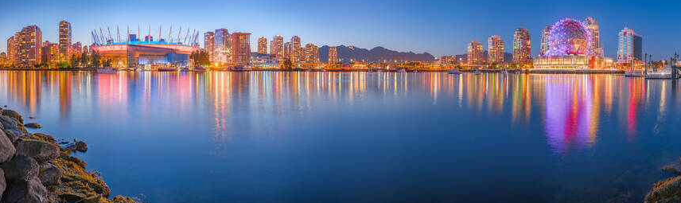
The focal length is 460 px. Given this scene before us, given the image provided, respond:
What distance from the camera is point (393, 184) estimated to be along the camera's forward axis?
9211 mm

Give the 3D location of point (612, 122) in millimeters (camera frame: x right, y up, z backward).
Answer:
(11712, -885, -20352)

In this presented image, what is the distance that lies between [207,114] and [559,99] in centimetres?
2526

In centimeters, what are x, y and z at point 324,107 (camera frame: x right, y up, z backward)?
(-93, -35, -2565)

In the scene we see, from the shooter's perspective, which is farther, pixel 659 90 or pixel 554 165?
pixel 659 90

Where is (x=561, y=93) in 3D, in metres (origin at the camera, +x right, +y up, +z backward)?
(20.09, 0.74, -42.89)

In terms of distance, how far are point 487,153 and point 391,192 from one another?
4.93 m

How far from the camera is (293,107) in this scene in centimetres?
2538

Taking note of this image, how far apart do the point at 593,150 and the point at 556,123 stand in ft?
20.5

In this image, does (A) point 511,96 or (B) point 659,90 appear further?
(B) point 659,90

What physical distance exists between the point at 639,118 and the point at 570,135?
881 cm

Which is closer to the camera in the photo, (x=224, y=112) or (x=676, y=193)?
(x=676, y=193)

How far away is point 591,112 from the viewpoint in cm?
2450

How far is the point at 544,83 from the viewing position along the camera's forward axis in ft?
242

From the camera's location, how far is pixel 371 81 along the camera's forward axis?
7597cm

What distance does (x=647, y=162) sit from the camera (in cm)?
1194

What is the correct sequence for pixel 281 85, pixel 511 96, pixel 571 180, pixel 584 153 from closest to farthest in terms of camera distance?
pixel 571 180, pixel 584 153, pixel 511 96, pixel 281 85

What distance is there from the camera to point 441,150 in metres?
13.0

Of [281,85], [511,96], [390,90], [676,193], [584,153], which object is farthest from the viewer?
[281,85]

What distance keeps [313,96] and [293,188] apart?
2596 centimetres

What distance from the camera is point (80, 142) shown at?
12744mm

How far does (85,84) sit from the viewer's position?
5458 centimetres

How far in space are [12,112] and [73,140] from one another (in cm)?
379
